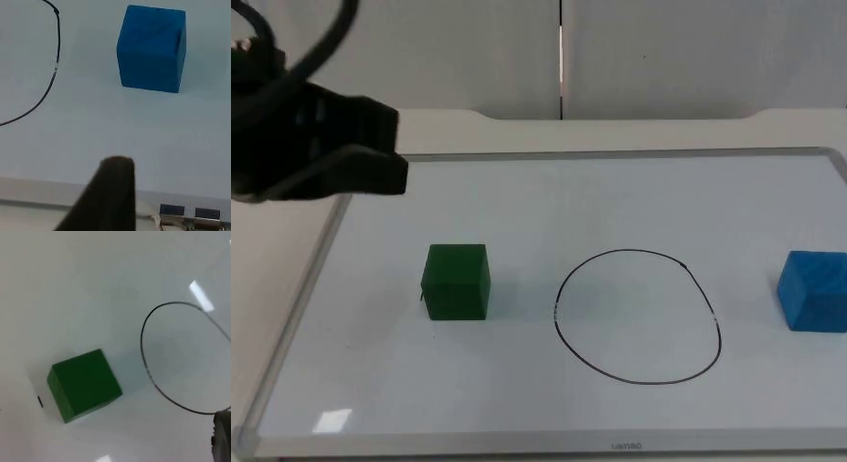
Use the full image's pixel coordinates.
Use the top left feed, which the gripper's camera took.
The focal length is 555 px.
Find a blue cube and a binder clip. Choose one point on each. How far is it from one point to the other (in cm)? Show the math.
Blue cube: pixel (153, 47), depth ≈ 43.1 cm
Binder clip: pixel (186, 222), depth ≈ 39.7 cm
Gap across the image ≈ 12.6 cm
Depth gap = 43.1 − 39.7 = 3.4 cm
Total distance = √(gap across the image² + depth gap²) = √(12.6² + 3.4²) = 13.1 cm
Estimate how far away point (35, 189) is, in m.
0.418
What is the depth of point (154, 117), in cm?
45.2
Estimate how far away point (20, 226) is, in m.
0.404
